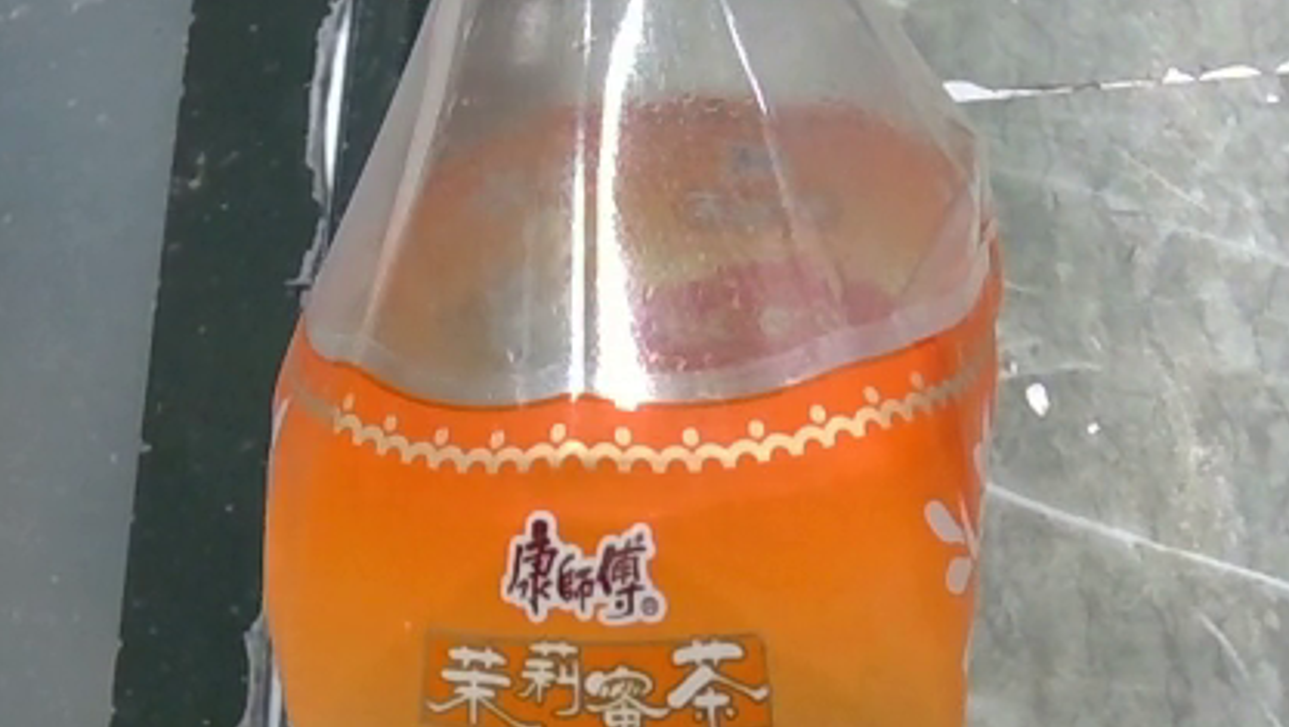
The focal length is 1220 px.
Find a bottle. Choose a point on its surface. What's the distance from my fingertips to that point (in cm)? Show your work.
Where the fingertips would meet: pixel (662, 693), depth ≈ 14.9 cm
Bottle: pixel (638, 378), depth ≈ 8.0 cm
Ahead = object depth - fingertip depth = 8.0 - 14.9 = -6.9 cm
Right of the fingertips ≈ 0.1 cm
Down from the fingertips ≈ -2.9 cm
Total distance = sqrt(ahead^2 + right^2 + down^2) = sqrt((-6.9)^2 + 0.1^2 + (-2.9)^2) = 7.5 cm
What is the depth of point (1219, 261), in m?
0.298
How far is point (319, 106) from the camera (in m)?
0.361
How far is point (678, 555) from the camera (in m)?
0.078
